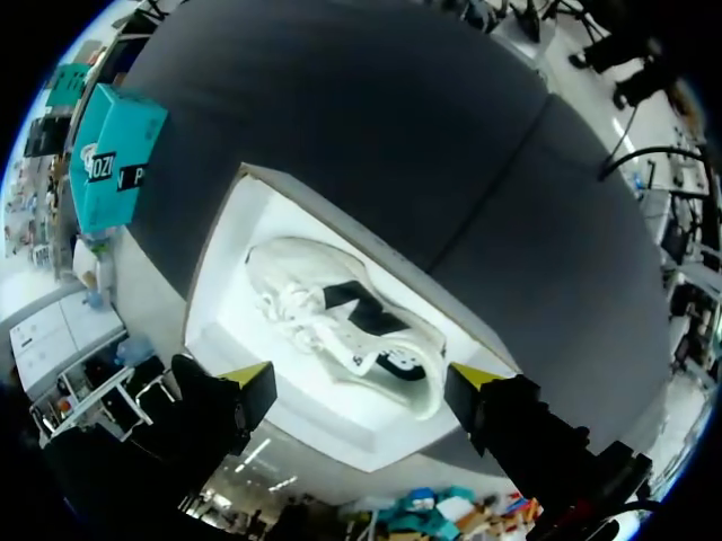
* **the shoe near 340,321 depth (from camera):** 24 centimetres
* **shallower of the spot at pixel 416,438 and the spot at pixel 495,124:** the spot at pixel 495,124
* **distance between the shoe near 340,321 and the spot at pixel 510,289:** 23 centimetres
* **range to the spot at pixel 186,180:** 32 centimetres
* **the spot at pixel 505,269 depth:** 28 centimetres
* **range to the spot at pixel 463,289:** 30 centimetres
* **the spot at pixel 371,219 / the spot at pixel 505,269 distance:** 19 centimetres
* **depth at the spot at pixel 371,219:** 29 centimetres
